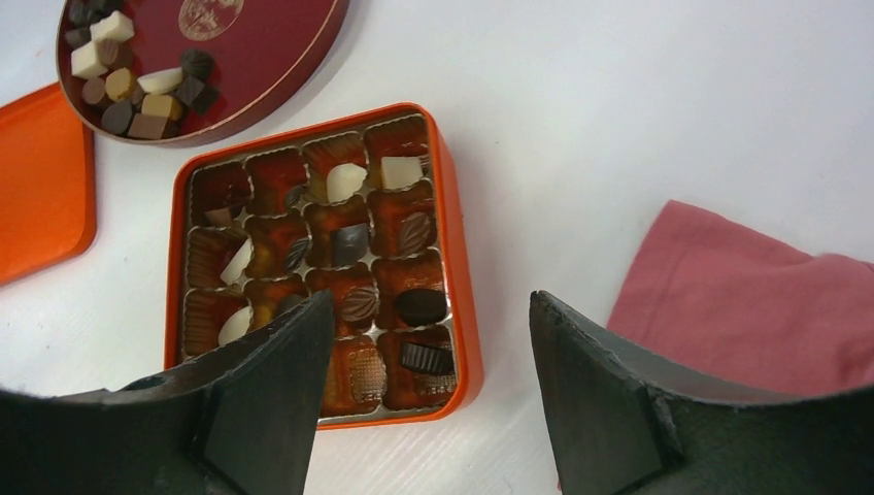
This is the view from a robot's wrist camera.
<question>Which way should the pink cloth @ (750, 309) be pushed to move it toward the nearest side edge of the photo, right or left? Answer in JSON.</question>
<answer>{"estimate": "right"}</answer>
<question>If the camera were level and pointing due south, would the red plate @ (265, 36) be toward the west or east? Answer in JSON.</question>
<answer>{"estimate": "east"}</answer>
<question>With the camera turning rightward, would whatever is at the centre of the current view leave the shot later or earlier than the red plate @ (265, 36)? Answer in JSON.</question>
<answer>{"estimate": "later"}</answer>
